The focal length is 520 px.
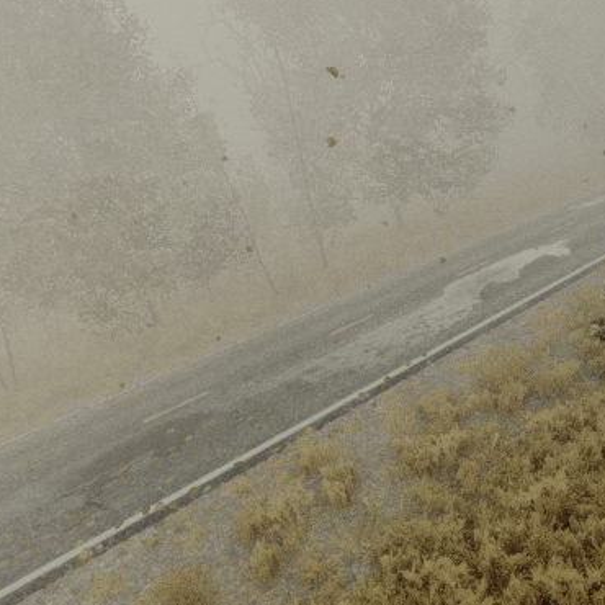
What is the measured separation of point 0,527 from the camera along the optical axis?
28.7ft

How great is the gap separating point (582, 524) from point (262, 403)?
688cm

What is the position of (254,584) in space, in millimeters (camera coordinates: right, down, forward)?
(-558, 3273, 5774)

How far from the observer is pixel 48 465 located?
35.3 ft

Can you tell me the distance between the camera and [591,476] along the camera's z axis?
5.14m

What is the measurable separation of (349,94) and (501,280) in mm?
21274

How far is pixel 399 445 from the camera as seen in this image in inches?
293

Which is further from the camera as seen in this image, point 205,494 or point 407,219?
point 407,219

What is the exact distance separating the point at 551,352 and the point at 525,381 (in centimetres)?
126

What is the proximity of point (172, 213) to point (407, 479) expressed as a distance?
16596 mm

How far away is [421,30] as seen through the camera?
2477 centimetres

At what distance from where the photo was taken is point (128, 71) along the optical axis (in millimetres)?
20457

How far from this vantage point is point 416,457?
6855 millimetres

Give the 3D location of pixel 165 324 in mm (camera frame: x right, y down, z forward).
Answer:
(-5162, 1050, 21519)

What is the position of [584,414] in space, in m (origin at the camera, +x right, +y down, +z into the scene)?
(4.01, 1.59, 6.80)

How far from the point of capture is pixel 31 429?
14.6 m

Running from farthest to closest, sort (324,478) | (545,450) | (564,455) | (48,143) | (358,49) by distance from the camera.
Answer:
(358,49) > (48,143) > (324,478) > (545,450) > (564,455)

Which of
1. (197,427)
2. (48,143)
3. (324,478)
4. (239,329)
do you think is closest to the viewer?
(324,478)

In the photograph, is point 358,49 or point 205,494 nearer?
point 205,494

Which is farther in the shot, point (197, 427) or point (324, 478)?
point (197, 427)

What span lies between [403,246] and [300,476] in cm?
1898
